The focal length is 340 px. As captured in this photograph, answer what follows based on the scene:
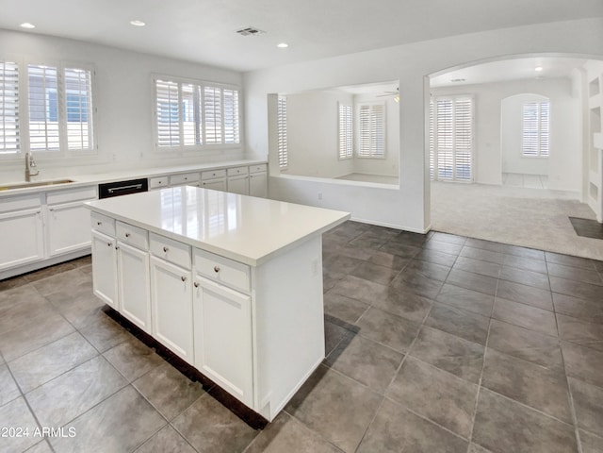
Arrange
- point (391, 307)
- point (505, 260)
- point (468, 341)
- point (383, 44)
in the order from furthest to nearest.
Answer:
point (383, 44), point (505, 260), point (391, 307), point (468, 341)

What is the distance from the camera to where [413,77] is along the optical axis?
4758 mm

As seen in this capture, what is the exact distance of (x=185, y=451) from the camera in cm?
159

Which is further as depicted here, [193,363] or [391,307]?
[391,307]

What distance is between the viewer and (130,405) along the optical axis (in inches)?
73.7

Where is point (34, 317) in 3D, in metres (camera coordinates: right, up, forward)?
(-2.19, -0.75, 2.82)

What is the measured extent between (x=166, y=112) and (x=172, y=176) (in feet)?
4.01

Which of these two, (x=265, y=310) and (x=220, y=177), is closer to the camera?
(x=265, y=310)

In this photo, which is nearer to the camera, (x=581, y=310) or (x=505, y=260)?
(x=581, y=310)

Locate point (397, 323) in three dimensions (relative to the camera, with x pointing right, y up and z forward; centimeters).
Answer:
(75, -76, 271)

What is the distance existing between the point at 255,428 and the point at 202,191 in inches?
82.4

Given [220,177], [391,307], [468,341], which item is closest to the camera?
[468,341]

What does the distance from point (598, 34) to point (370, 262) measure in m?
3.37

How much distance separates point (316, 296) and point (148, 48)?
4521 mm

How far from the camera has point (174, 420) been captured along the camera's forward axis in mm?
1772

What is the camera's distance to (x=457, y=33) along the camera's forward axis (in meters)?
4.23

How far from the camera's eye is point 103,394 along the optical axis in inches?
76.7

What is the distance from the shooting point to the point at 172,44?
4621 mm

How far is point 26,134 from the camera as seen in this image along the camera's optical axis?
402 cm

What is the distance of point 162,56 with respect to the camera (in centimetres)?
523

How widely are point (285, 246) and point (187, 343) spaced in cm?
92

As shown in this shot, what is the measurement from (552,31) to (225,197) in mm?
3988

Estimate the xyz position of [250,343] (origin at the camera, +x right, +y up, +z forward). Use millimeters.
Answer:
(-249, -568, 1668)
